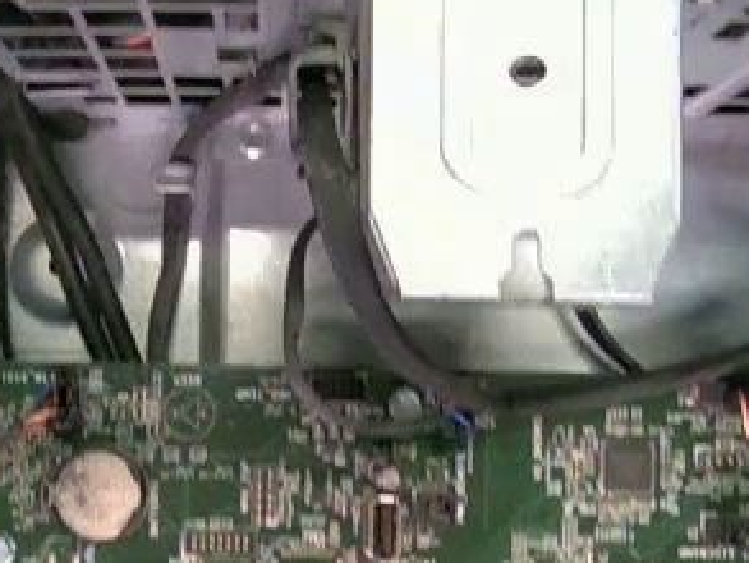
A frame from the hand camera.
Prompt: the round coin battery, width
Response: 0.020m

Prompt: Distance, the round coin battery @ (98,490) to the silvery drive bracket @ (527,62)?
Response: 0.132m

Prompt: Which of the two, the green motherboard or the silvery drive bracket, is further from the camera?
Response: the green motherboard

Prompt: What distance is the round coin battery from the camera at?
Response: 0.231m

